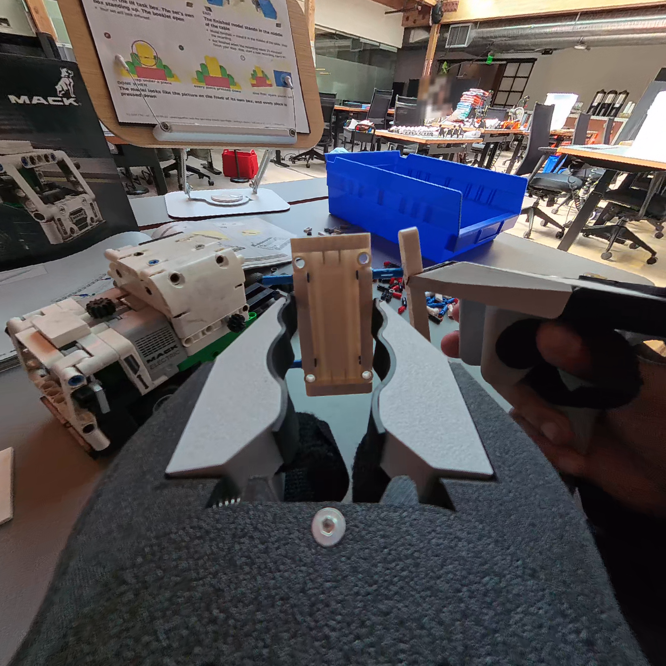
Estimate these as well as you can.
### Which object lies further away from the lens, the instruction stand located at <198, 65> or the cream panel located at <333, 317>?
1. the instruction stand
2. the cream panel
1. the instruction stand

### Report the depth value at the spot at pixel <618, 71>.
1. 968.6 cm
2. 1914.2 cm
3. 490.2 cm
3. 490.2 cm

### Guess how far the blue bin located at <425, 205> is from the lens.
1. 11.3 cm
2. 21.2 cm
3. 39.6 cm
3. 39.6 cm

